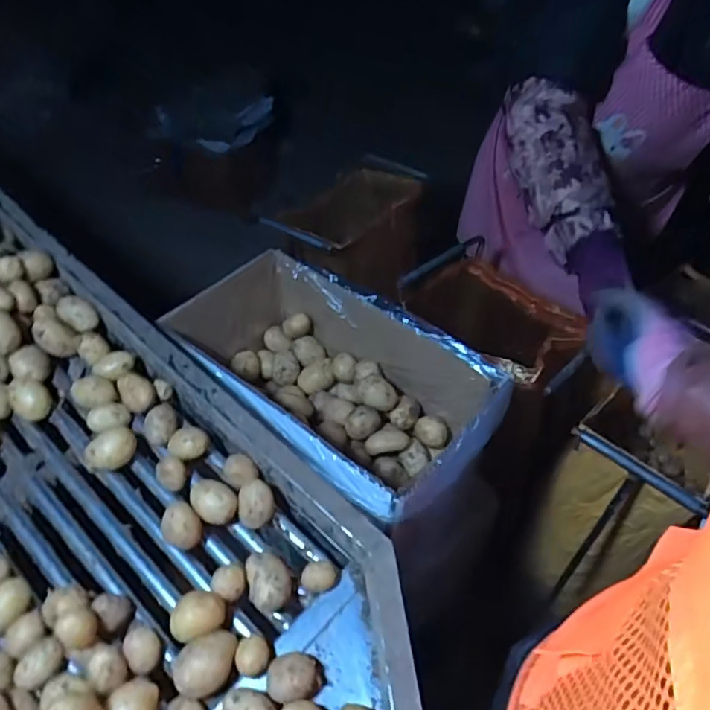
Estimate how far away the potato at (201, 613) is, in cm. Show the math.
Endpoints: (170, 617), (226, 617)
True span ~ 5.1 cm
Apparent span = 226 - 170 = 56 px
Focal length ~ 560 px
Distance from the camera = focal length * true span / apparent span = 560 * 5.1 / 56 = 51.0 cm
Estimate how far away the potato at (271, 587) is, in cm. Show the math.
Endpoints: (267, 552), (267, 614)
True span ~ 6.0 cm
Apparent span = 614 - 552 = 62 px
Distance from the camera = focal length * true span / apparent span = 560 * 6.0 / 62 = 54.2 cm
